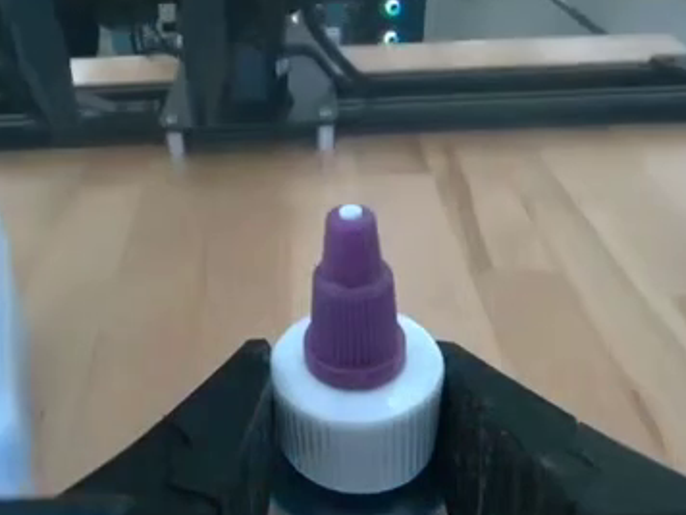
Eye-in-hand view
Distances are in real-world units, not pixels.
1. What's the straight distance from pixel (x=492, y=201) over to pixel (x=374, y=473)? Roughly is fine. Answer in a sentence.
I get 13 in.
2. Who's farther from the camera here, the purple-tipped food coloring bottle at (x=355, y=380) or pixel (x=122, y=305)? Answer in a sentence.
Pixel (x=122, y=305) is the more distant one.
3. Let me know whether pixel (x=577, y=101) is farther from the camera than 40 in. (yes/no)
No.
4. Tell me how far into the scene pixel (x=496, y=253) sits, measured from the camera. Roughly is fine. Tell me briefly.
Estimated at 14 in.
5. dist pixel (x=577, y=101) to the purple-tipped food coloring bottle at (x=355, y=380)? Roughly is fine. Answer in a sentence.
It comes to 17 in.
